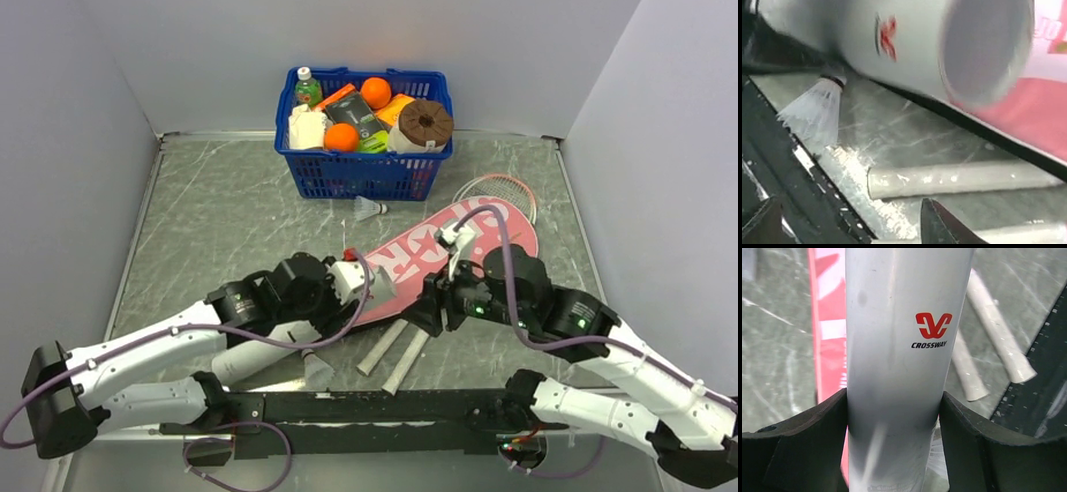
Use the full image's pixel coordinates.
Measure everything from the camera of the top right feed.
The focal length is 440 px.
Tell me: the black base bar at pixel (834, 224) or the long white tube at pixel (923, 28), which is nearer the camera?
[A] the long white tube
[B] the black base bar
A

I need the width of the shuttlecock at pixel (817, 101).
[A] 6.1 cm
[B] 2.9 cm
A

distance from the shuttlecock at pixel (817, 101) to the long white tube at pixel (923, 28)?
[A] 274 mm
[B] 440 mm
A

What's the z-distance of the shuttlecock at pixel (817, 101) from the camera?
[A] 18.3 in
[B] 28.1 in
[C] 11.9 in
A

